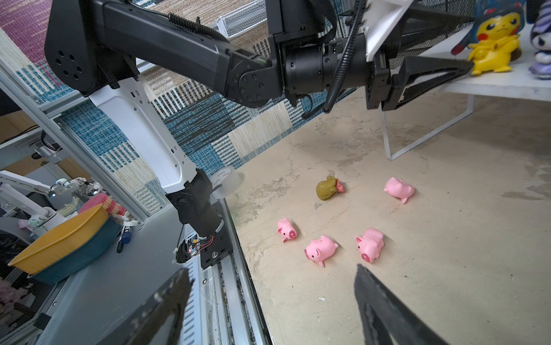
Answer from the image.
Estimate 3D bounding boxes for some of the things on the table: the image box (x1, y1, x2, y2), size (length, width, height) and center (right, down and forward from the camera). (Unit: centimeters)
pink pig toy: [304, 235, 338, 267]; [4.5, 2.3, 2.9]; [7.3, 11.6, 30.6] cm
pink pig toy: [384, 177, 415, 204]; [4.0, 2.0, 3.8]; [20.5, 3.2, 32.3] cm
pink pig toy: [277, 218, 296, 243]; [3.3, 2.6, 2.8]; [2.3, 10.4, 36.5] cm

